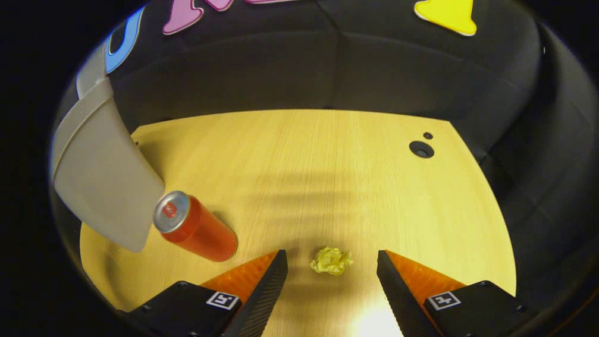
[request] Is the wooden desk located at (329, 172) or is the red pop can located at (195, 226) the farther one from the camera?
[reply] Looks like the wooden desk.
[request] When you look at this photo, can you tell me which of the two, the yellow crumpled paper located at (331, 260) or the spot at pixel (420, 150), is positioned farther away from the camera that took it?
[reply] Farther: the spot at pixel (420, 150)
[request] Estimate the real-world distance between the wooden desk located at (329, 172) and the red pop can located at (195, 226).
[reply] About 21.8 centimetres, straight-line.
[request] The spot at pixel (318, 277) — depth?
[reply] 18.4 centimetres or so.
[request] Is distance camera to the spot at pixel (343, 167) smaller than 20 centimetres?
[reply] No.
